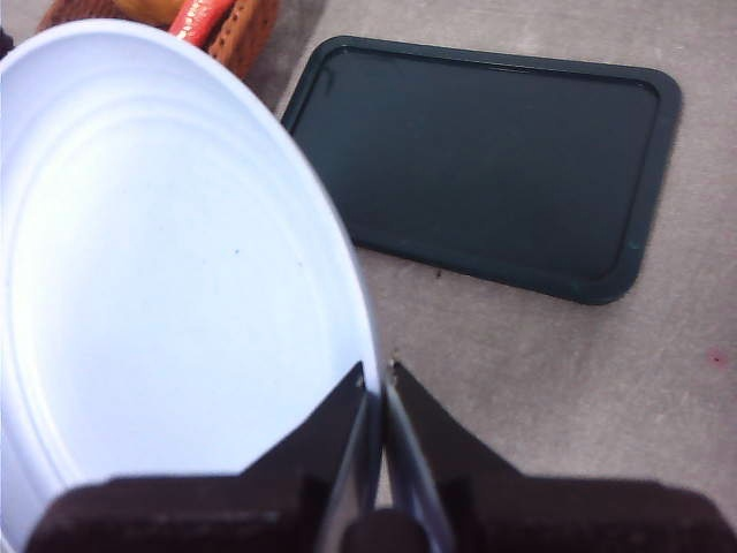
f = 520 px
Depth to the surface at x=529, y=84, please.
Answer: The depth is 36.2 centimeters.
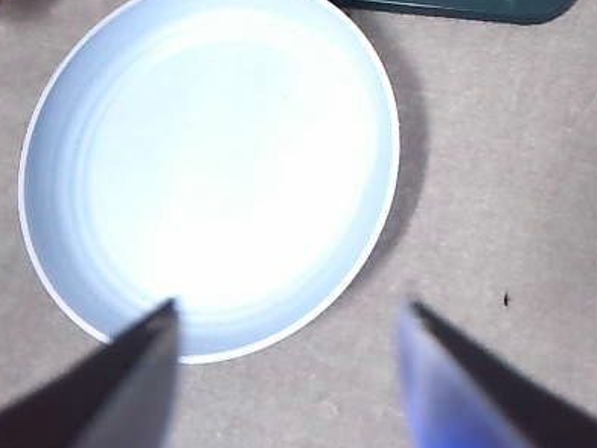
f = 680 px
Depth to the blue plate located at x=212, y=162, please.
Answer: The depth is 35.9 centimeters.
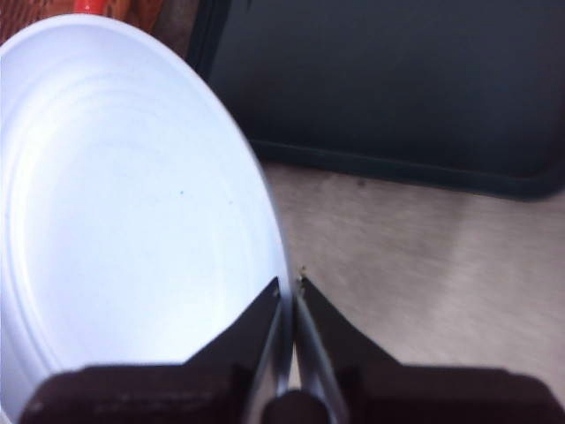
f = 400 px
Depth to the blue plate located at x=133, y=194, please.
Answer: The depth is 16.4 centimeters.
